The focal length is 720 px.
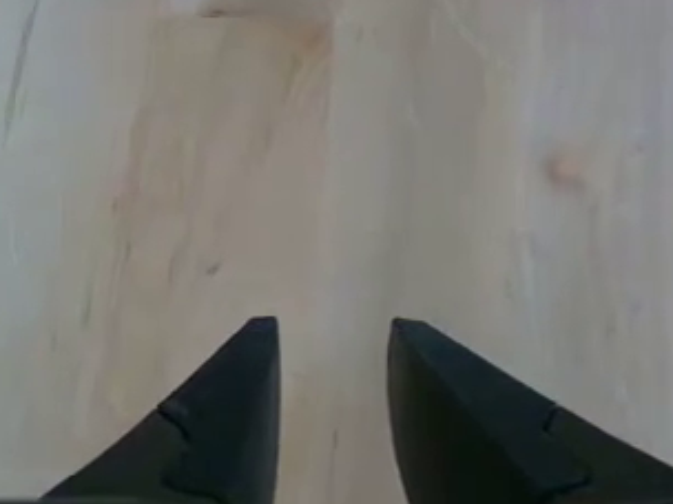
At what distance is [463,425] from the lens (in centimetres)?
7.8

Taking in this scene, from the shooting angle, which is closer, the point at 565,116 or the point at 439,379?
the point at 439,379

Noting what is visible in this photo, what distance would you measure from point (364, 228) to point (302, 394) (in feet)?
0.13

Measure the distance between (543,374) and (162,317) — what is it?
8.5 centimetres

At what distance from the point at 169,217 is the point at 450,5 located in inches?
3.35

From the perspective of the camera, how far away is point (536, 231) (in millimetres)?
166

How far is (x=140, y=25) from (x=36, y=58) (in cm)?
2.8

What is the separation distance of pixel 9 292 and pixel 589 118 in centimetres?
14.1

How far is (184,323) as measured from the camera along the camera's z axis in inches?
6.37

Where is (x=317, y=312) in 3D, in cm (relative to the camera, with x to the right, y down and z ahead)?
(-0.4, 1.3, 16.3)

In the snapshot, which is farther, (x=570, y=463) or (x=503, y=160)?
(x=503, y=160)

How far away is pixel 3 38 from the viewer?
17.6 centimetres

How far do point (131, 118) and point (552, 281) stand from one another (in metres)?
0.10

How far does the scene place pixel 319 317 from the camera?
16.2 centimetres

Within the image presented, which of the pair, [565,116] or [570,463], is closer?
[570,463]

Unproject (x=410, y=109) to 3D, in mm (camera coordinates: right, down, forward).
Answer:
(17, -34, 172)

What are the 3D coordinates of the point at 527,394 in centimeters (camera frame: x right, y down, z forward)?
(2.1, 1.6, 8.3)

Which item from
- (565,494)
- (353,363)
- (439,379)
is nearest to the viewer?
(565,494)

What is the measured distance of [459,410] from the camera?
3.13 inches

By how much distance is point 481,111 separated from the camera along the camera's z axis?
0.17 metres

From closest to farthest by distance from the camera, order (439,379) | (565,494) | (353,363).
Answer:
(565,494), (439,379), (353,363)

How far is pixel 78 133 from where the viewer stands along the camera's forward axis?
171 millimetres

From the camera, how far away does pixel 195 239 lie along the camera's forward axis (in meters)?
0.17
